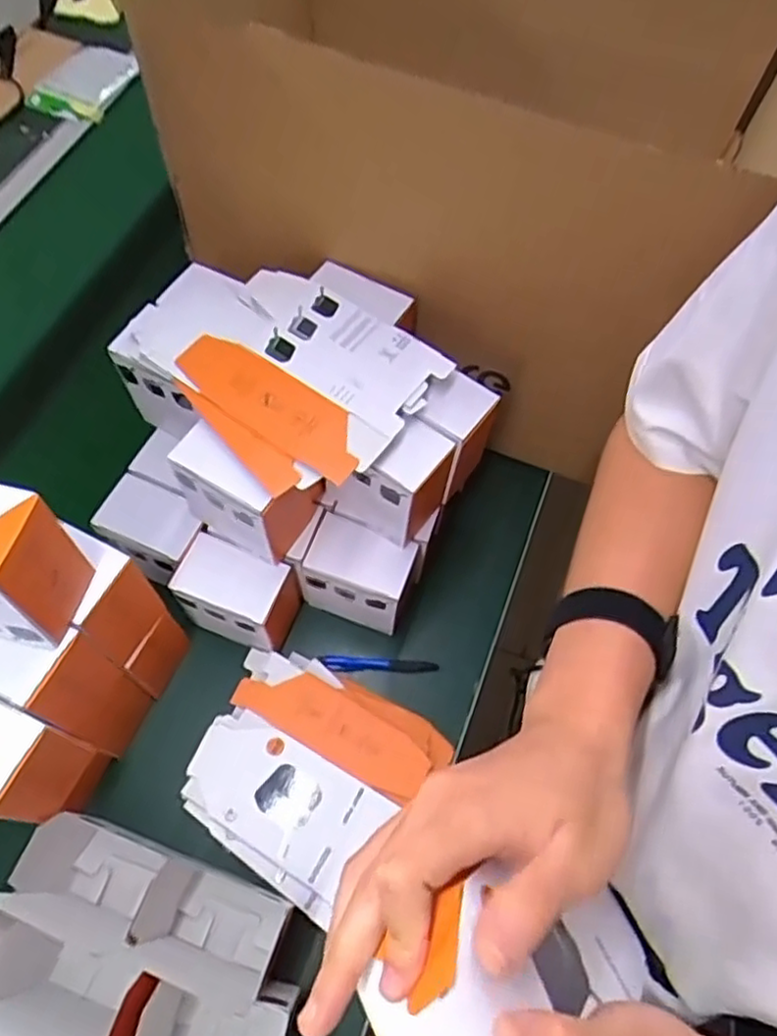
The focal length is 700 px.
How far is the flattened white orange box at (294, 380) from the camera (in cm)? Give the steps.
Edge pixels: (173, 285), (377, 460)
Actual size parallel to the image plane ≈ 23.4 cm
Size in pixels = √((377 − 173)² + (460 − 285)²) = 269 px
Distance from the camera = focal length × actual size / size in pixels = 700 × 23.4 / 269 = 60.9 cm
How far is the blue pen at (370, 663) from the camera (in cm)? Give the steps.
Edge pixels: (320, 662), (438, 670)
Actual size parallel to the image plane ≈ 12.2 cm
Size in pixels = √((438 − 320)² + (670 − 662)²) = 118 px
Distance from the camera = focal length × actual size / size in pixels = 700 × 12.2 / 118 = 72.4 cm
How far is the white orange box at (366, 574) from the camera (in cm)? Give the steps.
Edge pixels: (303, 558), (405, 594)
Actual size parallel to the image plane ≈ 11.1 cm
Size in pixels = √((405 − 303)² + (594 − 558)²) = 108 px
Distance from the camera = focal length × actual size / size in pixels = 700 × 11.1 / 108 = 71.9 cm
